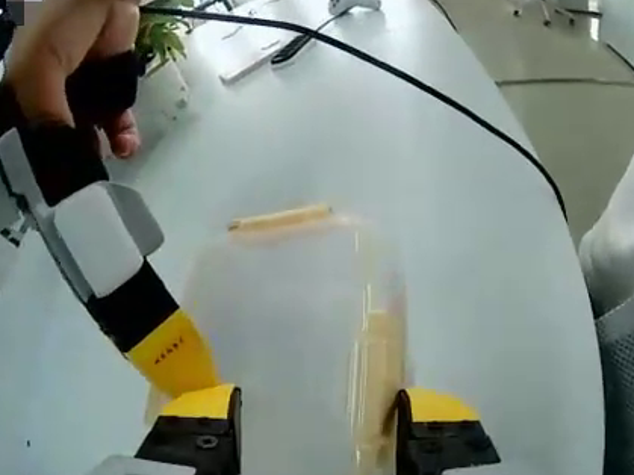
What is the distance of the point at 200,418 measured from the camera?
78 millimetres

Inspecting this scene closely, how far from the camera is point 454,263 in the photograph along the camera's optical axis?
199 millimetres

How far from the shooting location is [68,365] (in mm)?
289

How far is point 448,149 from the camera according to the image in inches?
10.25

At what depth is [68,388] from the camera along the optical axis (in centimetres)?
26.7

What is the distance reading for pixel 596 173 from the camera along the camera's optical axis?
38.96 inches

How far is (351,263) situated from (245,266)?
0.092 meters

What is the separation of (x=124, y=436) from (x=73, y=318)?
0.218 m

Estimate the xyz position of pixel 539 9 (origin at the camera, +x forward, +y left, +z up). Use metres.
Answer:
(1.980, -2.196, 2.298)

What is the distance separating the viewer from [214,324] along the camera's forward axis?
0.240 metres

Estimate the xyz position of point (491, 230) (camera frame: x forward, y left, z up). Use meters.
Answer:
(0.202, -0.122, 0.005)

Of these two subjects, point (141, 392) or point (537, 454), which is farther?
point (141, 392)

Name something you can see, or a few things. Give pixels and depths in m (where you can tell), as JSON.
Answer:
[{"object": "white table", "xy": [478, 217], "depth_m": 0.212}, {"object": "clear container", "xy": [298, 384]}, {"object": "black cable", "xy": [451, 103]}]

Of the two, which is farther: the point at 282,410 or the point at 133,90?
the point at 282,410

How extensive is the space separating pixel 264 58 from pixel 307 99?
0.273 meters

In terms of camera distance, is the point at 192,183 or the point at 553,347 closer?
the point at 553,347

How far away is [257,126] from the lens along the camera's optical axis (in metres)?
0.404

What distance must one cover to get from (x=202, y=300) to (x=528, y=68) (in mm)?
2231
